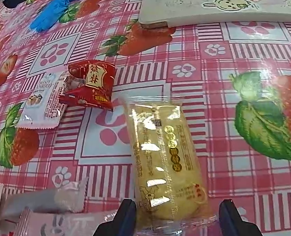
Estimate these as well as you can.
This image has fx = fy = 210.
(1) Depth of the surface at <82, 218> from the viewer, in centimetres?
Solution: 11.8 cm
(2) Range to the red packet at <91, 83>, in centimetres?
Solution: 16.2 cm
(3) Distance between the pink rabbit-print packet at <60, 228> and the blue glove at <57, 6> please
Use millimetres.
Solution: 383 mm
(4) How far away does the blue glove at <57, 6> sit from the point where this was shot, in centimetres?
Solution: 34.5 cm
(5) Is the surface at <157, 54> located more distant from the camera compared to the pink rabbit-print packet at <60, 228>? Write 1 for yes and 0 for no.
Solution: 1
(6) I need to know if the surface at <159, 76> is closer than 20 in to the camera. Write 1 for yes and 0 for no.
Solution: 1
